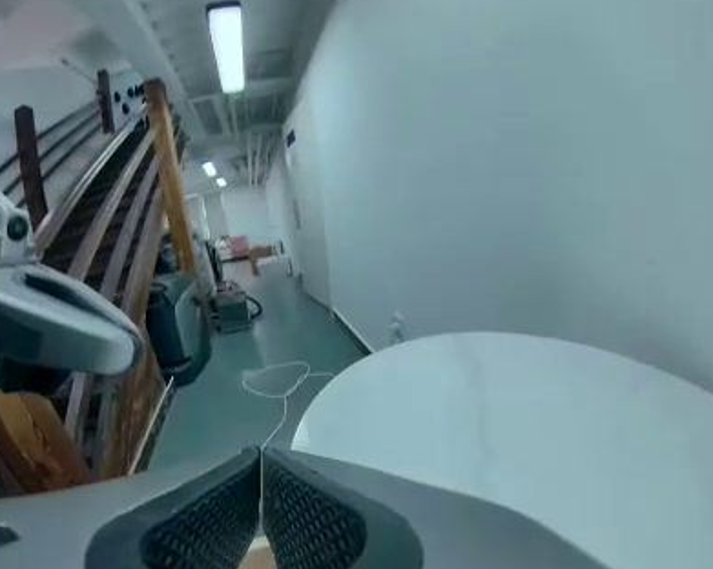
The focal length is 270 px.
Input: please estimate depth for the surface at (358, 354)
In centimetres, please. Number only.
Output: 201.5
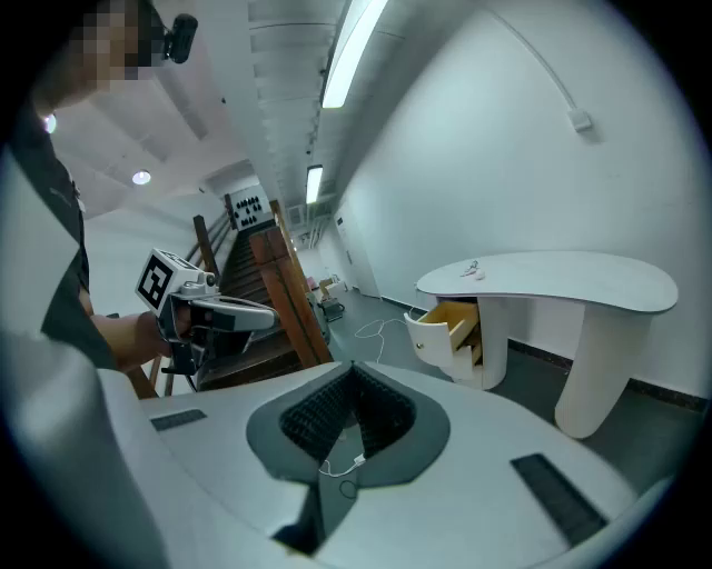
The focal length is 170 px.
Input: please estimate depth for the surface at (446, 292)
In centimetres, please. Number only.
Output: 69.0
